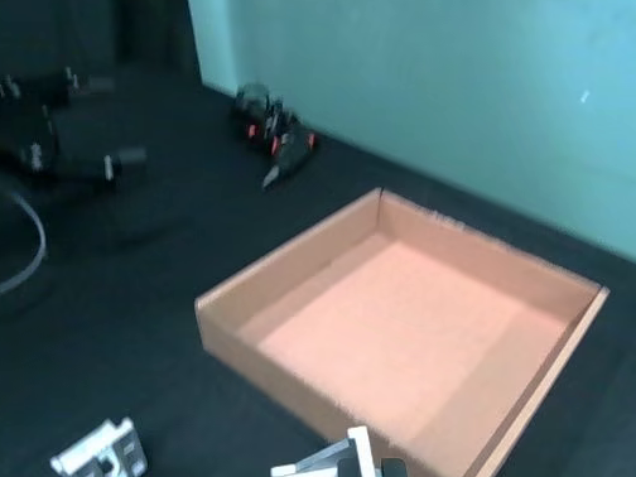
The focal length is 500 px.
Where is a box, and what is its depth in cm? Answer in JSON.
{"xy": [394, 321], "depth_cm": 36.8}
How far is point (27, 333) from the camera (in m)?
0.34
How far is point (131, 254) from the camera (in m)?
0.41
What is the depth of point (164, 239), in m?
0.43
